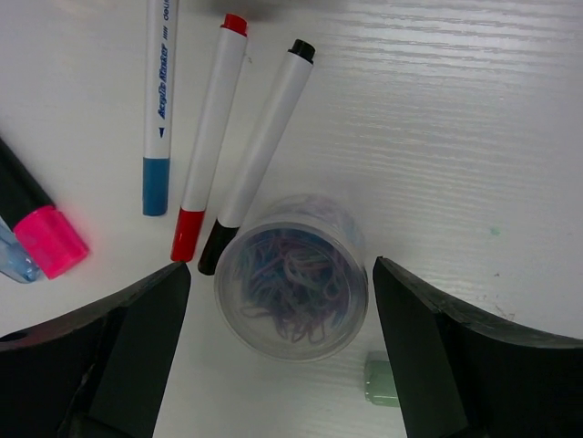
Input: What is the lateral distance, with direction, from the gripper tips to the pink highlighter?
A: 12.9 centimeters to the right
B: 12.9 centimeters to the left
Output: B
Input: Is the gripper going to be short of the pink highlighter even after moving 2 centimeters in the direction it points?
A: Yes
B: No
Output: A
